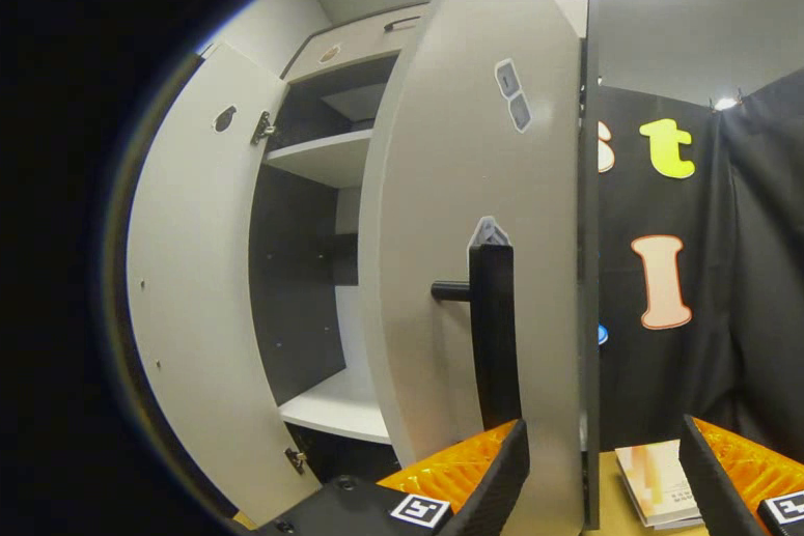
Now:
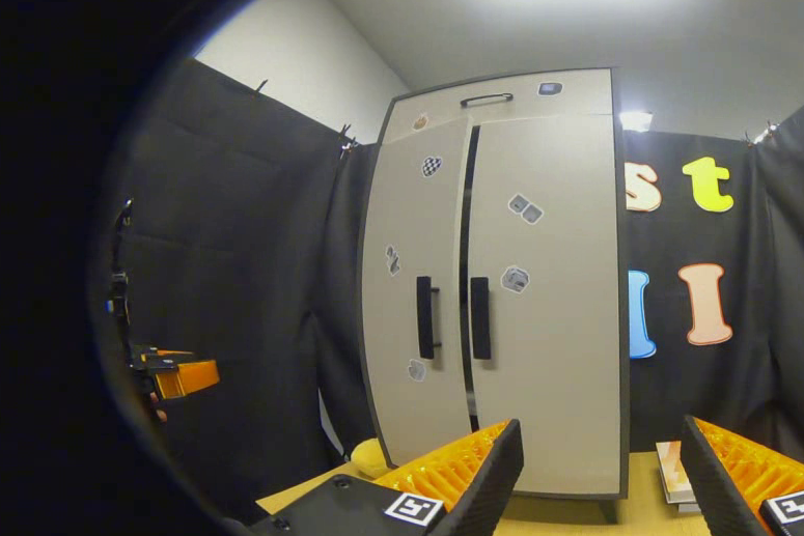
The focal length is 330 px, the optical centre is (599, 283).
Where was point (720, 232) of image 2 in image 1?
[679, 201]
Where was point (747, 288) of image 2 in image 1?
[705, 265]
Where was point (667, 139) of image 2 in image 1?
[624, 96]
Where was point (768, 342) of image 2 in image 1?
[728, 326]
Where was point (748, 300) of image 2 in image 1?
[706, 278]
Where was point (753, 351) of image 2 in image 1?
[711, 336]
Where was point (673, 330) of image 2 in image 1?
[625, 311]
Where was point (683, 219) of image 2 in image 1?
[638, 184]
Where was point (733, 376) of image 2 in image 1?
[690, 363]
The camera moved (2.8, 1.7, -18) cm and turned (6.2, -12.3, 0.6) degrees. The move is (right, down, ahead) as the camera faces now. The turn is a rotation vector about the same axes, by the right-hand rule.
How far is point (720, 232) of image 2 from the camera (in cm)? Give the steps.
Same point in image 1: (679, 201)
Lens distortion: too large to triangulate
Depth by eye: about 121.5 cm
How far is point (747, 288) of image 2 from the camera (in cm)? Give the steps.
Same point in image 1: (705, 265)
Lens distortion: too large to triangulate
Depth by eye: about 118.3 cm
